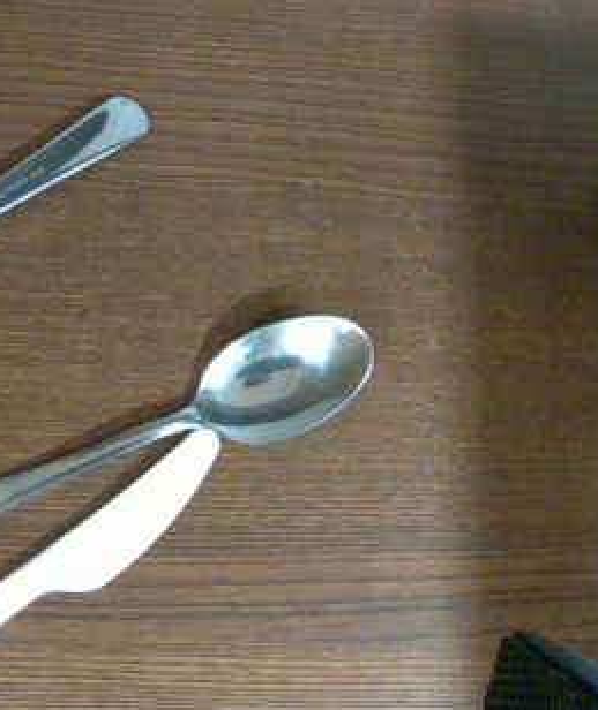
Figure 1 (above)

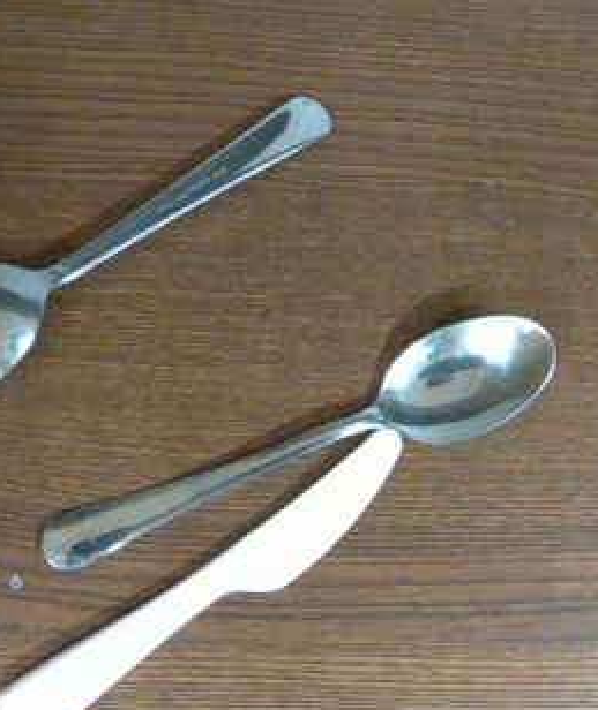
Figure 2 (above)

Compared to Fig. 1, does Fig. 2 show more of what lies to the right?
no

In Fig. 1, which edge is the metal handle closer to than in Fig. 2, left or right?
left

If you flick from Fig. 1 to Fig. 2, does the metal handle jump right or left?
right

